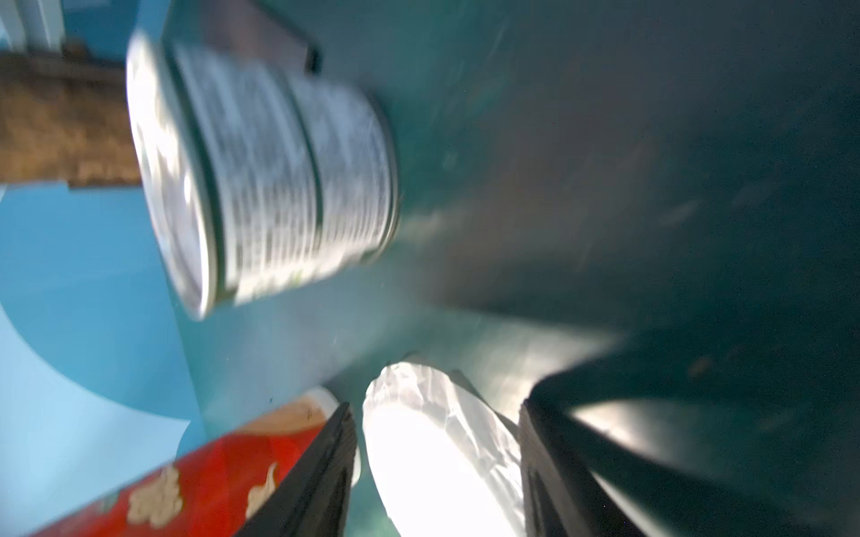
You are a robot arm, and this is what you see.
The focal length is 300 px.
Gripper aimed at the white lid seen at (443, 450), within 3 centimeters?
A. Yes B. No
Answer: A
